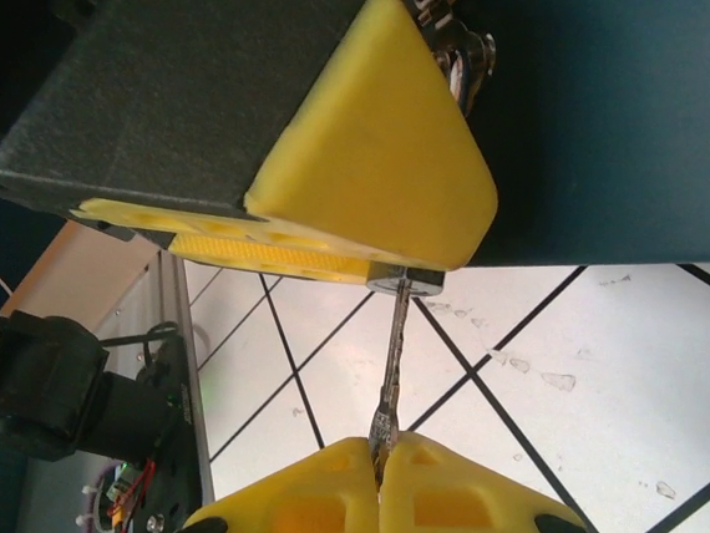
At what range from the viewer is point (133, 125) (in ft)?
0.208

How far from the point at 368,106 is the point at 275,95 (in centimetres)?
1.2

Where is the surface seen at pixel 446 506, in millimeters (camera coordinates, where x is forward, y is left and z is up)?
(70, -13, -35)

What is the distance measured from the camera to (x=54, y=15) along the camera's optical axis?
0.074 metres

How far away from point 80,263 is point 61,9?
0.656 meters

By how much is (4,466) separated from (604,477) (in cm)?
65.3

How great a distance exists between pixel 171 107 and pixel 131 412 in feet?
1.231

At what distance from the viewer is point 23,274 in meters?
0.629

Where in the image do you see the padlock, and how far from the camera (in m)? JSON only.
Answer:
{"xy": [405, 280], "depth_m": 0.091}

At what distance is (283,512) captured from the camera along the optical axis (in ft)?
0.229

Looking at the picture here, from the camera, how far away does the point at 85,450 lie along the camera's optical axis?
0.372 metres

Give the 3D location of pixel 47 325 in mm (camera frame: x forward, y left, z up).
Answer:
(353, 220, -43)

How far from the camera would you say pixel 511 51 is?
0.304ft

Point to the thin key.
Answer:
(392, 351)

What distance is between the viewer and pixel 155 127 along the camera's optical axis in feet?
0.207

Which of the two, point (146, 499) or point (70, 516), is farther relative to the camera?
point (70, 516)

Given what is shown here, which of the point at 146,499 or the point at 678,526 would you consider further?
the point at 146,499

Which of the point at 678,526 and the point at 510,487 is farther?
the point at 678,526

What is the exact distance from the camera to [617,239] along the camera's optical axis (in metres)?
0.078
